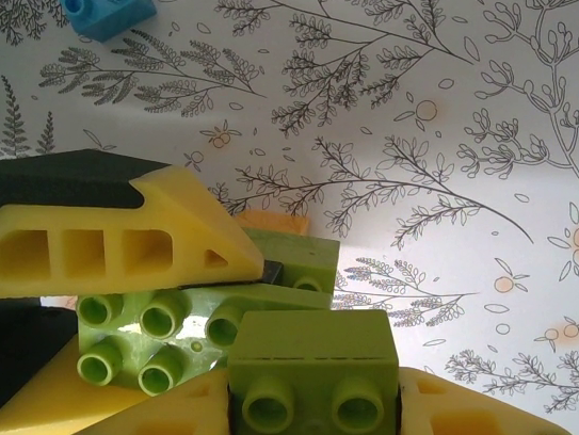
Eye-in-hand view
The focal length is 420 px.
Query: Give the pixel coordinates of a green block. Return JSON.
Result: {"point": [145, 344]}
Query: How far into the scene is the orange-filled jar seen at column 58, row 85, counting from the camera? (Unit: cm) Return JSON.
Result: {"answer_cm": null}
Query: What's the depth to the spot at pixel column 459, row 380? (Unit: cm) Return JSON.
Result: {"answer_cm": 20.3}
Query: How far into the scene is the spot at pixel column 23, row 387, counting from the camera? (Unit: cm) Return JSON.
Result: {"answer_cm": 10.6}
